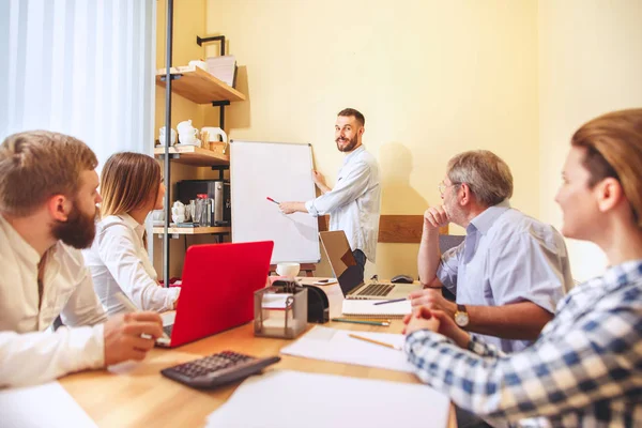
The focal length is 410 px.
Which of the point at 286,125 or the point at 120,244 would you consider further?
the point at 286,125

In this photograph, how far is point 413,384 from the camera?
72 centimetres

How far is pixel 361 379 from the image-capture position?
742mm

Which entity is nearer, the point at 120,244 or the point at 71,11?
the point at 120,244

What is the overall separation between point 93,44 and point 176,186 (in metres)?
1.23

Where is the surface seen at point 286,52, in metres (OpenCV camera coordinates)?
(-0.29, -1.35, 3.47)

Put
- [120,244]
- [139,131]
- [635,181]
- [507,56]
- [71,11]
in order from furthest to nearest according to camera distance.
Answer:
1. [507,56]
2. [139,131]
3. [71,11]
4. [120,244]
5. [635,181]

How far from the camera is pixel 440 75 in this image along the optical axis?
3117 millimetres

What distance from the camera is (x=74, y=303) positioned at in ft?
3.48

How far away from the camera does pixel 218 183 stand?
3051 millimetres

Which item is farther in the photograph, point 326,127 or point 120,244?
point 326,127

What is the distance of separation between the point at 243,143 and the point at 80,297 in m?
2.22

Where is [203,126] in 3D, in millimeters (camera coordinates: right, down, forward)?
(-1024, -762, 3607)

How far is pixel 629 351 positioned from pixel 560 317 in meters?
0.19

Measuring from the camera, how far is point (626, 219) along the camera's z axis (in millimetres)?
629

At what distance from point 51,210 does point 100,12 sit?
1.82m

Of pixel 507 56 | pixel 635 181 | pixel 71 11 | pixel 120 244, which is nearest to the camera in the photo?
pixel 635 181

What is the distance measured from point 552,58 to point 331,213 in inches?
67.8

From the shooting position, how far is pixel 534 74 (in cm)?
293

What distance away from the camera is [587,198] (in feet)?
2.21

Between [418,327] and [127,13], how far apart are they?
2517 mm

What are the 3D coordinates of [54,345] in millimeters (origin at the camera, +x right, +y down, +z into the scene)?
(-477, 234, 738)

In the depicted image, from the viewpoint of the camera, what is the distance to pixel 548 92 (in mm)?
2672
